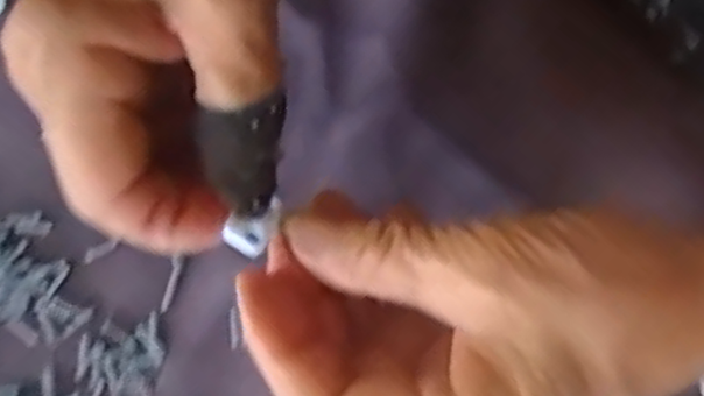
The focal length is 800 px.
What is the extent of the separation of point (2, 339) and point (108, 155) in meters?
0.117

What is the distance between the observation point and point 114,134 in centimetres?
19.6

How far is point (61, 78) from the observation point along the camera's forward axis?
0.187m

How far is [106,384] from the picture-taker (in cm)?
27.6

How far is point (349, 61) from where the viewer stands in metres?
0.282

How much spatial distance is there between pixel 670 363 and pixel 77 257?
0.640ft

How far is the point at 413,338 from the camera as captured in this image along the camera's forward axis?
22.7cm

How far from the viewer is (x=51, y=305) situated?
0.918 ft

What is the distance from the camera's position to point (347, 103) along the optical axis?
10.97 inches

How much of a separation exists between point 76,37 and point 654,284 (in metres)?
0.146

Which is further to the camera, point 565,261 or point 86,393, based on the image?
point 86,393

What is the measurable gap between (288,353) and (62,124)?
7.7 centimetres

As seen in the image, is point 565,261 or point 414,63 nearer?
point 565,261

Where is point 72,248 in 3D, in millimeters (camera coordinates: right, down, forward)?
(-95, 17, 285)

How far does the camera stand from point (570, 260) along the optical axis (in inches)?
7.50

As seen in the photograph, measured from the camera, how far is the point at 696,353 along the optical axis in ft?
0.626

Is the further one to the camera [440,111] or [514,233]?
[440,111]

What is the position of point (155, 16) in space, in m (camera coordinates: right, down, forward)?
(-0.047, -0.044, 0.196)

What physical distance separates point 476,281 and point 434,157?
0.087 meters

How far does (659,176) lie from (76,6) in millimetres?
186

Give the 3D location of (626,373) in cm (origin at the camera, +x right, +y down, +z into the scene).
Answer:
(6.4, 4.0, 18.6)
